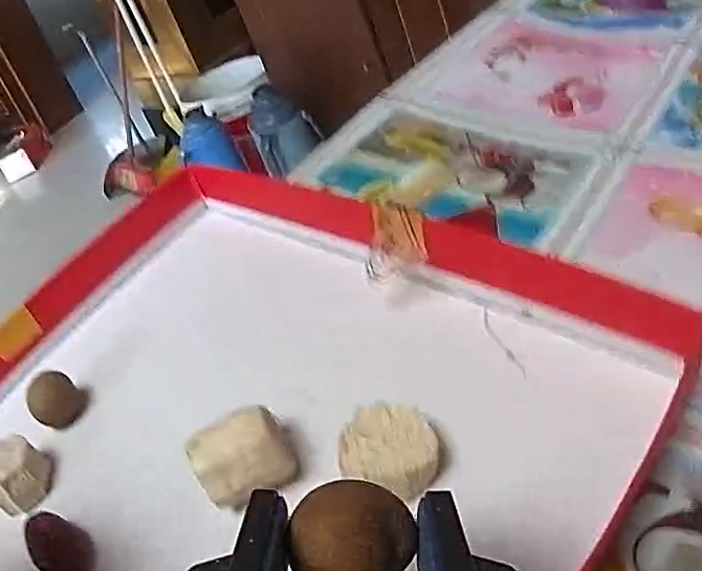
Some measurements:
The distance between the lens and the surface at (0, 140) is 3.505m.
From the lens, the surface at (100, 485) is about 0.215m away.
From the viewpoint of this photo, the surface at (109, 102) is 3.344m away.
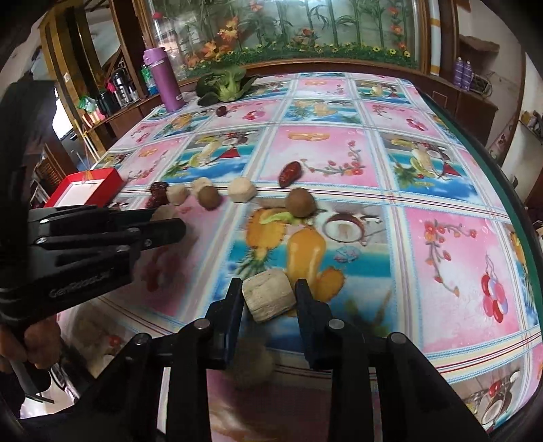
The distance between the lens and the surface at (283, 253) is 0.153m.
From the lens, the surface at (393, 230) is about 0.149m away.
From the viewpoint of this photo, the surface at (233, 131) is 0.299m away.
